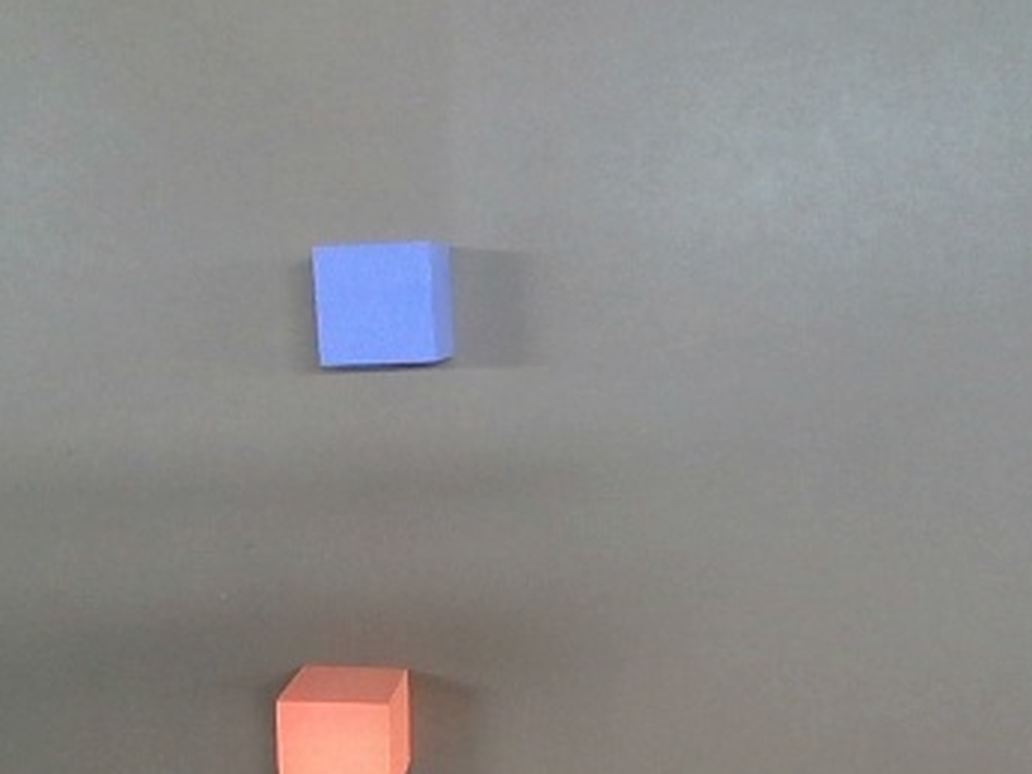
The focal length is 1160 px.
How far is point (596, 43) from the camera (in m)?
0.604
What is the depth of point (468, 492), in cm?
65.1
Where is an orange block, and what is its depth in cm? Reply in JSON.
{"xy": [343, 712], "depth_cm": 62.3}
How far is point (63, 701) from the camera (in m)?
0.692
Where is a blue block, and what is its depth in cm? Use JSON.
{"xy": [382, 296], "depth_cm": 58.1}
